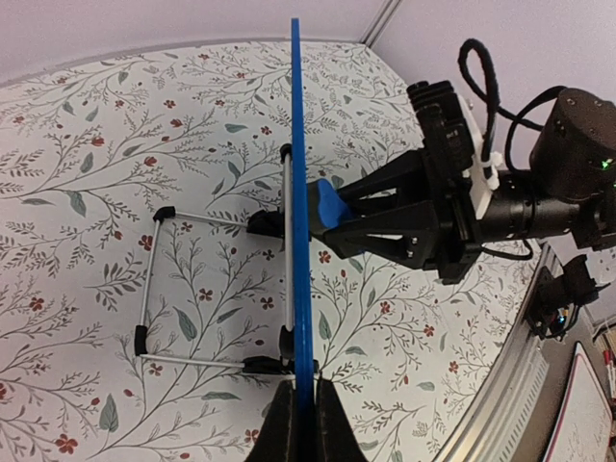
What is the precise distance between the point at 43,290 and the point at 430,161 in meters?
0.345

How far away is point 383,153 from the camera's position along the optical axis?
0.539 meters

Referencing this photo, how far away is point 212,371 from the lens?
0.873 feet

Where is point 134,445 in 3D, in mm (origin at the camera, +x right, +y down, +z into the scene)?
(-141, 180, 203)

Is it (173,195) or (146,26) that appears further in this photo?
(146,26)

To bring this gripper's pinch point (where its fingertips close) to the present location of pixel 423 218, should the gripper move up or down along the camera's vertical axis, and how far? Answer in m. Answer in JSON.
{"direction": "up", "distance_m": 0.057}

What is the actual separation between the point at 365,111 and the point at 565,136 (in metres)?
0.470

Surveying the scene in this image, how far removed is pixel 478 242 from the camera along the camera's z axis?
0.186 meters

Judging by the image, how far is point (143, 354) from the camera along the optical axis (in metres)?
0.246

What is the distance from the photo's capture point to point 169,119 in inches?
15.35

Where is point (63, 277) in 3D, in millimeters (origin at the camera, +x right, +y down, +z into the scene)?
(-225, 47, 245)

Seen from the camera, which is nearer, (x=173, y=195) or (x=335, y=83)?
(x=173, y=195)

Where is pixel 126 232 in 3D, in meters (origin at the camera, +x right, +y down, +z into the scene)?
(-0.179, 0.006, 0.296)

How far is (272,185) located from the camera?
0.402m

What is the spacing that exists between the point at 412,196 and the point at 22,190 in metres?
0.386

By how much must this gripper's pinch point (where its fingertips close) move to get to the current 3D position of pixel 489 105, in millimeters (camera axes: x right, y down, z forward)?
(97, -116, 53)

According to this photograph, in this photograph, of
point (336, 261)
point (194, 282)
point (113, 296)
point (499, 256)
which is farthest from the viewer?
point (499, 256)

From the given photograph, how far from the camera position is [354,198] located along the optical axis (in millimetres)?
243

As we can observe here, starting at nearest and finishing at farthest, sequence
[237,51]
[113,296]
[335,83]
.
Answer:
1. [113,296]
2. [237,51]
3. [335,83]

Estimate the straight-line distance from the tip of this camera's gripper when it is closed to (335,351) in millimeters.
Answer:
244

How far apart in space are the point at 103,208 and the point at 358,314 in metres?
0.300

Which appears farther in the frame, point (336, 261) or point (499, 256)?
point (499, 256)

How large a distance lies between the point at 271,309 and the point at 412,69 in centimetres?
76.2

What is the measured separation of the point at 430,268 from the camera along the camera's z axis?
0.238 meters

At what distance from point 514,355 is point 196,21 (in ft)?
2.563

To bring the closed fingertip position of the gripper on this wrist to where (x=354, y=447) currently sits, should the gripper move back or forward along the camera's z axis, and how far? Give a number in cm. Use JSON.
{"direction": "back", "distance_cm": 3.4}

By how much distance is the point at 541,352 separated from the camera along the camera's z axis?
1.516ft
